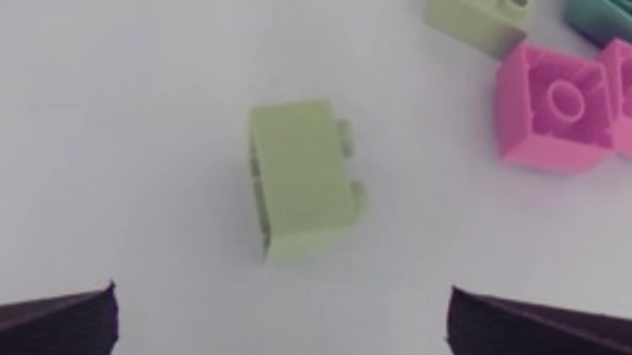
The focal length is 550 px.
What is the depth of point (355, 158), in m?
0.157
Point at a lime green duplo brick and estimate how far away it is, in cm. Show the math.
Position in the image: (302, 141)
Edges: (253, 186), (344, 173)
Apparent size = √((344 − 253)² + (186 − 173)²) = 92 px
Real size ≈ 2.0 cm
Distance from the camera = focal length × real size / apparent size = 550 × 2.0 / 92 = 12.0 cm
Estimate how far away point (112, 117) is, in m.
0.155
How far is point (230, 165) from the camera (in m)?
0.153
